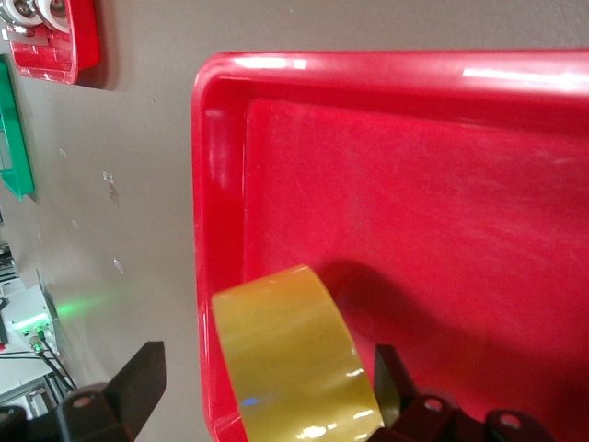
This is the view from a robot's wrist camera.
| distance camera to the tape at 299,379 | 5 in. |
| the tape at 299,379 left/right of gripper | Right. |
